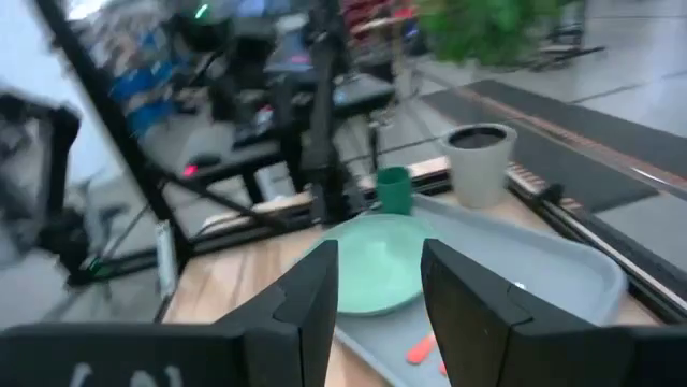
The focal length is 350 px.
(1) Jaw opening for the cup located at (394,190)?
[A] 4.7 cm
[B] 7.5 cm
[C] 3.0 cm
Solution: [B] 7.5 cm
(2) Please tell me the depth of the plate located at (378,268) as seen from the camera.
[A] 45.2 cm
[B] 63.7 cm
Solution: [B] 63.7 cm
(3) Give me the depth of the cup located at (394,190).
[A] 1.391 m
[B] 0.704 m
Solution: [B] 0.704 m
